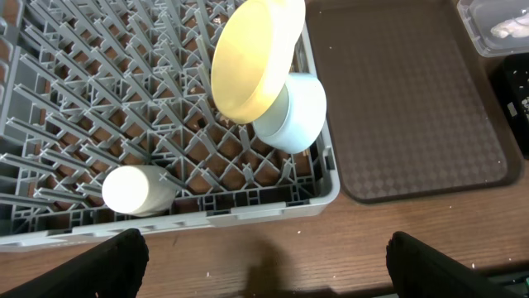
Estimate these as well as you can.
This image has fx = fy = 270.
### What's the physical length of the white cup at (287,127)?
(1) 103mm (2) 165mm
1

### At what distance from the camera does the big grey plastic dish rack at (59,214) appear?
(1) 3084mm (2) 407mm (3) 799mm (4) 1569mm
2

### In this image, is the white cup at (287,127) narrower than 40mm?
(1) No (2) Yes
1

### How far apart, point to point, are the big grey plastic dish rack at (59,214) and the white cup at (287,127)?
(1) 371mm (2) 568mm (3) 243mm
1

